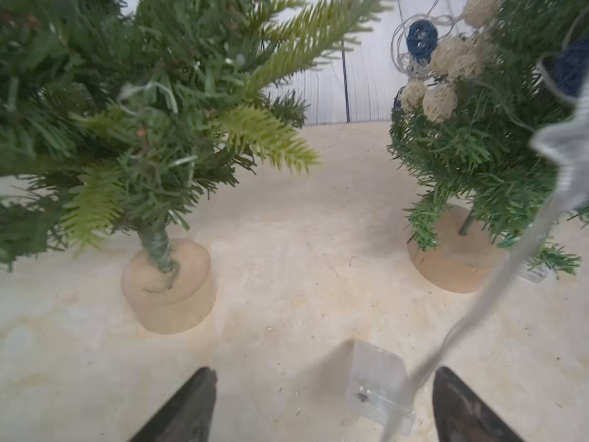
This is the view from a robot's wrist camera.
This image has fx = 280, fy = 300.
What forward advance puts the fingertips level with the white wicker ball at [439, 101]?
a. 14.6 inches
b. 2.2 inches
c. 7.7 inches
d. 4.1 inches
c
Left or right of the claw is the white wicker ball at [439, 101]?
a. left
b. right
b
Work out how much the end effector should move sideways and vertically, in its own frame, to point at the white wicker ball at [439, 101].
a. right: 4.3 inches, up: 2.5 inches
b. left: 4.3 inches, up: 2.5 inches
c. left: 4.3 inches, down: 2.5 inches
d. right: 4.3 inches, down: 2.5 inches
a
